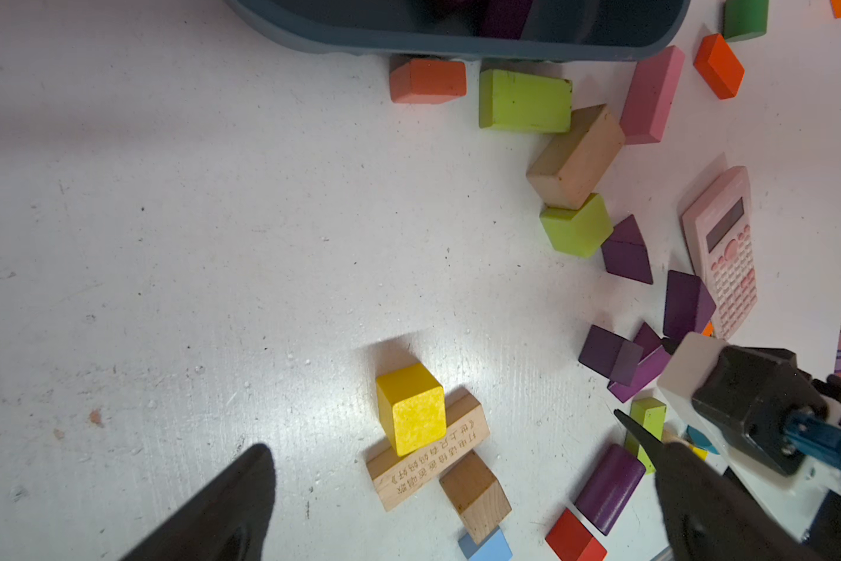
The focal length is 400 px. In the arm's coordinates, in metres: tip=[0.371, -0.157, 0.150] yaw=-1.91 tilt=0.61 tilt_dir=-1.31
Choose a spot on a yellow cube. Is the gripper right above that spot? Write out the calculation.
Yellow cube: at (410, 393)
Where the gripper would land: (338, 315)
Offset right in the image ≈ 0.029 m
Offset up in the image ≈ -0.038 m
Image right, in the arm's axes = (cos(yaw), sin(yaw)) = (cos(-1.91), sin(-1.91)) = (-0.333, -0.943)
Image up, in the arm's axes = (-sin(yaw), cos(yaw)) = (0.943, -0.333)
Move = offset right × image right + offset up × image up = 0.029 × (-0.333, -0.943) + (-0.038) × (0.943, -0.333) = (-0.045, -0.015) m
Goal = tip + move = (0.371, -0.157) + (-0.045, -0.015) = (0.326, -0.172) m
Length of the move = √((-0.045)² + (-0.015)²) = 0.047 m
Lined up (within 0.02 m)? 0.047 ≥ 0.02, so no
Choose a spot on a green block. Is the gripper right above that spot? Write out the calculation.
Green block: at (523, 101)
Where the gripper would land: (338, 315)
Offset right in the image ≈ 0.105 m
Offset up in the image ≈ 0.108 m
Image right, in the arm's axes = (cos(yaw), sin(yaw)) = (cos(-1.91), sin(-1.91)) = (-0.333, -0.943)
Image up, in the arm's axes = (-sin(yaw), cos(yaw)) = (0.943, -0.333)
Move = offset right × image right + offset up × image up = 0.105 × (-0.333, -0.943) + 0.108 × (0.943, -0.333) = (0.067, -0.135) m
Goal = tip + move = (0.371, -0.157) + (0.067, -0.135) = (0.438, -0.292) m
Length of the move = √(0.067² + (-0.135)²) = 0.151 m
Lined up (within 0.02 m)? 0.151 ≥ 0.02, so no
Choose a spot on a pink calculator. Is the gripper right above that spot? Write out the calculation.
Pink calculator: at (716, 219)
Where the gripper would land: (338, 315)
Offset right in the image ≈ 0.315 m
Offset up in the image ≈ 0.035 m
Image right, in the arm's axes = (cos(yaw), sin(yaw)) = (cos(-1.91), sin(-1.91)) = (-0.333, -0.943)
Image up, in the arm's axes = (-sin(yaw), cos(yaw)) = (0.943, -0.333)
Move = offset right × image right + offset up × image up = 0.315 × (-0.333, -0.943) + 0.035 × (0.943, -0.333) = (-0.072, -0.309) m
Goal = tip + move = (0.371, -0.157) + (-0.072, -0.309) = (0.299, -0.466) m
Length of the move = √((-0.072)² + (-0.309)²) = 0.317 m
Lined up (within 0.02 m)? 0.317 ≥ 0.02, so no
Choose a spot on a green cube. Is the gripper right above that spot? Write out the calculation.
Green cube: at (578, 231)
Where the gripper would land: (338, 315)
Offset right in the image ≈ 0.140 m
Offset up in the image ≈ 0.036 m
Image right, in the arm's axes = (cos(yaw), sin(yaw)) = (cos(-1.91), sin(-1.91)) = (-0.333, -0.943)
Image up, in the arm's axes = (-sin(yaw), cos(yaw)) = (0.943, -0.333)
Move = offset right × image right + offset up × image up = 0.140 × (-0.333, -0.943) + 0.036 × (0.943, -0.333) = (-0.013, -0.144) m
Goal = tip + move = (0.371, -0.157) + (-0.013, -0.144) = (0.358, -0.301) m
Length of the move = √((-0.013)² + (-0.144)²) = 0.145 m
Lined up (within 0.02 m)? 0.145 ≥ 0.02, so no
